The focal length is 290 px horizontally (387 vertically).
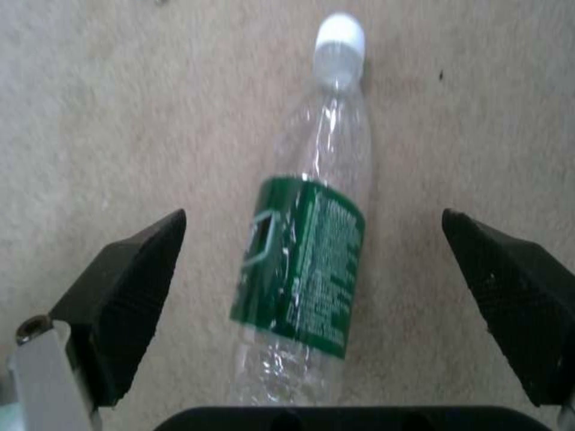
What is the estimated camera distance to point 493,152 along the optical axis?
18.3 cm

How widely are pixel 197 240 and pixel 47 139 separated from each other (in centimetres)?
14.9

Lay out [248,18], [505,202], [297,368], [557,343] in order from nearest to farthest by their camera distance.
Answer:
[557,343] → [297,368] → [505,202] → [248,18]

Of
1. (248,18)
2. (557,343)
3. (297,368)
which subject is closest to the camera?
(557,343)

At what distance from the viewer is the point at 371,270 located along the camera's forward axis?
0.184 metres

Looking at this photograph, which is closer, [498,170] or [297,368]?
[297,368]

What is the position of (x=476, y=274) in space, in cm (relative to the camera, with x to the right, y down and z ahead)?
(6.4, 1.5, 9.9)

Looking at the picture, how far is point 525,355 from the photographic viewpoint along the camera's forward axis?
0.080 m

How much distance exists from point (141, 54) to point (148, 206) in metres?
0.103

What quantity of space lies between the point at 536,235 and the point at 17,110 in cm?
38.2

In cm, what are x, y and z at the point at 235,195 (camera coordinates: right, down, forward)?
(-3.7, -1.1, 20.3)

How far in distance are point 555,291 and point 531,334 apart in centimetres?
1.1

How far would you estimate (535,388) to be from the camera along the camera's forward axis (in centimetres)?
7.7

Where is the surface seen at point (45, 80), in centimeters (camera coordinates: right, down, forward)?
(-20.1, -8.5, 24.1)

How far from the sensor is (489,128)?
0.609ft

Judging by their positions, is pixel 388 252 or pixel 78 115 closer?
pixel 388 252

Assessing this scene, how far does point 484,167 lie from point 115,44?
286 millimetres

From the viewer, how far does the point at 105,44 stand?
243 millimetres

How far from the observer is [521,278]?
8.1 cm

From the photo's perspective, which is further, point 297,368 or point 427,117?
point 427,117

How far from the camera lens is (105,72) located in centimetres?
24.0

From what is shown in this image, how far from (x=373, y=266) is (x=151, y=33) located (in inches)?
8.83

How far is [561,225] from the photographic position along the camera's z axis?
171 millimetres
